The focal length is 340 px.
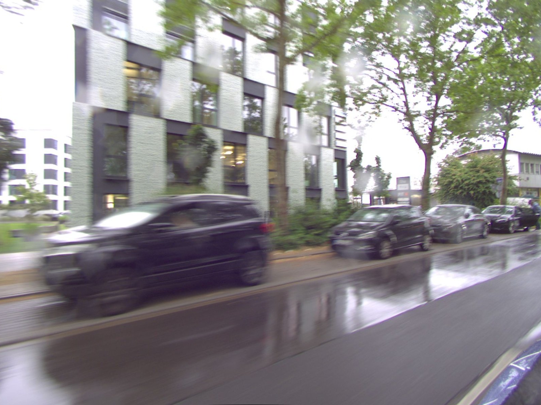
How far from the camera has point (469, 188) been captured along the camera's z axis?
144ft

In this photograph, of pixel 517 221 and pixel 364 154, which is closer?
pixel 517 221

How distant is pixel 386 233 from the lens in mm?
9190

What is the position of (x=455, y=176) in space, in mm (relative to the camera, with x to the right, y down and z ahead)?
(23266, -3222, 43694)

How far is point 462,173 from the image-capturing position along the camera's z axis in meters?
43.1

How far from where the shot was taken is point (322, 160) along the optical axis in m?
29.0

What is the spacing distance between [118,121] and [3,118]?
19.7 feet

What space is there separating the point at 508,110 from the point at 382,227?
734 inches

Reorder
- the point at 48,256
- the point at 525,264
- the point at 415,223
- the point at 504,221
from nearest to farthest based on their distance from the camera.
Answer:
the point at 48,256 → the point at 525,264 → the point at 415,223 → the point at 504,221

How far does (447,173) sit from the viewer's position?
46.3m

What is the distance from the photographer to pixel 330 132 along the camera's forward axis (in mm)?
30320

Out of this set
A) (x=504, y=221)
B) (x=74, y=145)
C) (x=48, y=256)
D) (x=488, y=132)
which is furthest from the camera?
(x=488, y=132)

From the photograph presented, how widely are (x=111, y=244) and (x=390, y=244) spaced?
7.32 metres

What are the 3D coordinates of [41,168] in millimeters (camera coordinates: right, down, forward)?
(-46494, -6580, 65614)

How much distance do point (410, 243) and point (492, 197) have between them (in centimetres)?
4027

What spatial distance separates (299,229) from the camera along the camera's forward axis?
11768 mm

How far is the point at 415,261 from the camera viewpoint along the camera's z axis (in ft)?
29.4

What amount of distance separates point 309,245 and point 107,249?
7897mm

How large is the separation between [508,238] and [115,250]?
53.1 feet

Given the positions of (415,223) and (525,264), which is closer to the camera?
(525,264)

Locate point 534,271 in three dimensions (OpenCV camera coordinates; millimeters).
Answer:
(5795, 1451, 7747)

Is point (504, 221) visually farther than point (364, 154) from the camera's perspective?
No

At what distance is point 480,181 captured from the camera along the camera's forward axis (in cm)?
4288
